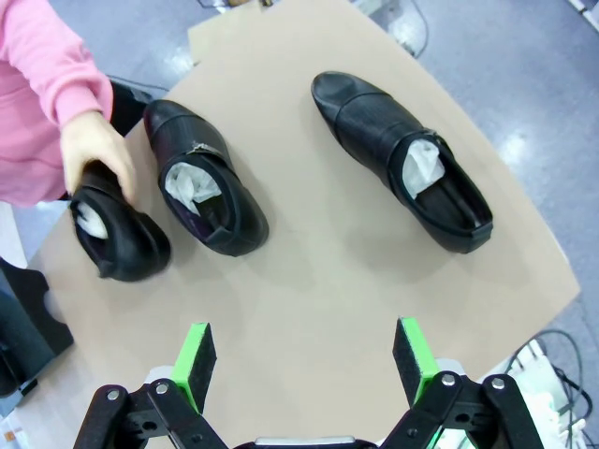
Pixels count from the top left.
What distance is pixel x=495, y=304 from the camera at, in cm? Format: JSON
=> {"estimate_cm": 36.4}
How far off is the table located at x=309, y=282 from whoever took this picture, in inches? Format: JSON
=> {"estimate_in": 16.5}
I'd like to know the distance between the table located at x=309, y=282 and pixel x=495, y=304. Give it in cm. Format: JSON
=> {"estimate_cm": 23.7}
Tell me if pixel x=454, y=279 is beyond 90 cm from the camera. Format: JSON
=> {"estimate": false}
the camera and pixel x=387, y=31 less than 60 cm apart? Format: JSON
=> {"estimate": false}
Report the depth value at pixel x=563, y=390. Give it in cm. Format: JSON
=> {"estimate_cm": 42.1}
